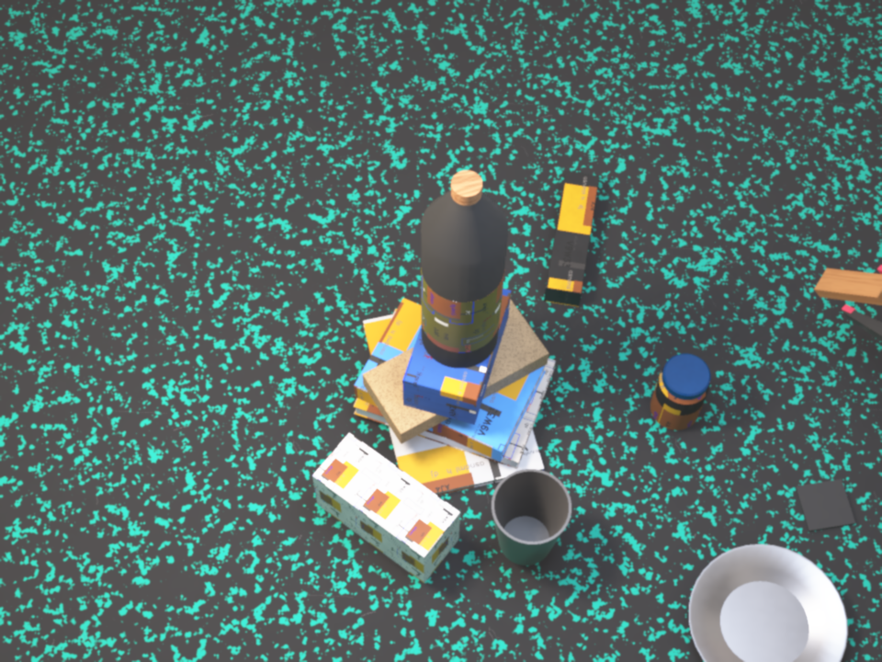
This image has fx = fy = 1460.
**For the plate near column 766, row 609 and the bottle near column 462, row 273, how much farther from the camera is the first?**
It's 0.23 m deeper.

**Depth of the jar near column 680, row 392 from the viewer?**
Roughly 1.71 m.

**What is the distance between the camera and the box near column 387, row 507?**
It's roughly 1.65 m from the lens.

**Quick one: depth of the point at column 33, row 28?**
That's 2.08 m.

**What's the distance to the point at column 862, row 2 from the camera position?**
2.11 m from the camera.

